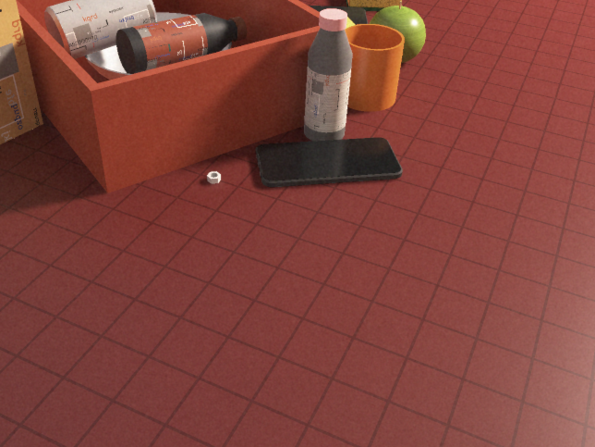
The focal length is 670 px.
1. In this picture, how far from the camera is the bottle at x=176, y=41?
Roughly 804 millimetres from the viewpoint.
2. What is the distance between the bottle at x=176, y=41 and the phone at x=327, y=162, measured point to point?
About 243 millimetres apart.
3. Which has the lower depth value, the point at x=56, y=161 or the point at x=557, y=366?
Looks like the point at x=557, y=366.
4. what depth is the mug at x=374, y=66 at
812 millimetres.
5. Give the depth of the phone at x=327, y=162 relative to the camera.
I'd estimate 746 millimetres.
